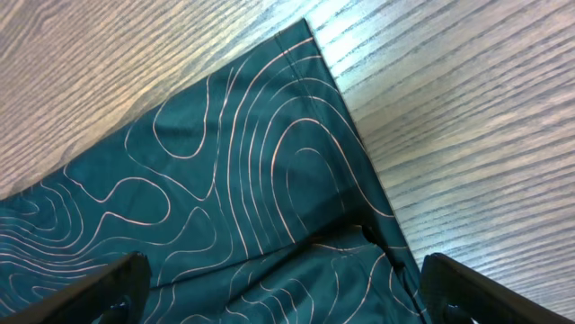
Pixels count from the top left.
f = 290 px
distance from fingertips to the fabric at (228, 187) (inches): 5.0
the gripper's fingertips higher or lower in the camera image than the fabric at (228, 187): lower
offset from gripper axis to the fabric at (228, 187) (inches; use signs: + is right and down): -1.6, 1.4
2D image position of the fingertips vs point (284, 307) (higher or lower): higher
